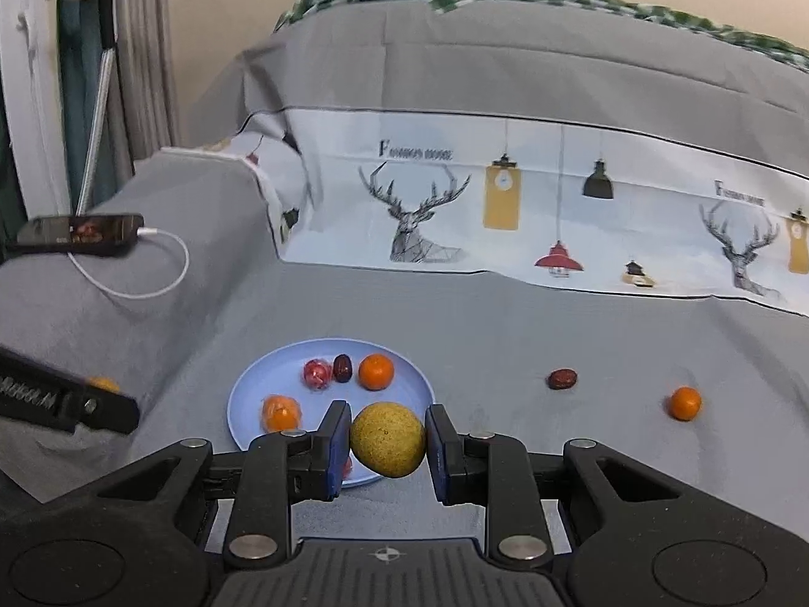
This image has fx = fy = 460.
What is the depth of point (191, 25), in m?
0.931
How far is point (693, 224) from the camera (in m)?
0.673
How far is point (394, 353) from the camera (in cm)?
48.9
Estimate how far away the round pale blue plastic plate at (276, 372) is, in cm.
46.0
